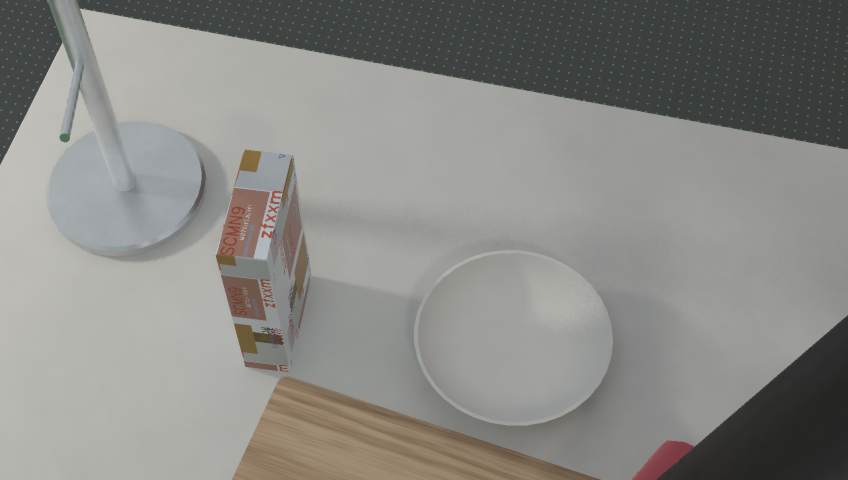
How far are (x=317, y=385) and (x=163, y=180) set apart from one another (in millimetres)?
240

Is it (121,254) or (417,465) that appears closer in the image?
(417,465)

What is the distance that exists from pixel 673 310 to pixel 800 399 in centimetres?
48.8

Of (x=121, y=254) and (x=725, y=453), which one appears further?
(x=121, y=254)

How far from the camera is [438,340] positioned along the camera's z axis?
1069mm

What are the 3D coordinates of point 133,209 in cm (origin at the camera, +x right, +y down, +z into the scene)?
(-25.2, -2.6, 114.0)

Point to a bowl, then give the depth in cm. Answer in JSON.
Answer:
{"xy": [513, 337], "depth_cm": 108.2}

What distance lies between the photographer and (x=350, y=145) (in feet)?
3.91

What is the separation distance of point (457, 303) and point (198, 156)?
27.5 cm

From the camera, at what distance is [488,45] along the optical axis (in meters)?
2.32

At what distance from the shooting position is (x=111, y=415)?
1051 millimetres

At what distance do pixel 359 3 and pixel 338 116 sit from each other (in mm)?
1203

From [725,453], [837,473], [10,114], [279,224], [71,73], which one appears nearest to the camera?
[837,473]

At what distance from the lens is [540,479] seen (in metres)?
1.02

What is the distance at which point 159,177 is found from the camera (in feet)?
3.80

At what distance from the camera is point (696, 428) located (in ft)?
3.42

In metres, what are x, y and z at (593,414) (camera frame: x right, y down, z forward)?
(0.135, 0.139, 1.049)

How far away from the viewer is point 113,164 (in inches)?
43.96
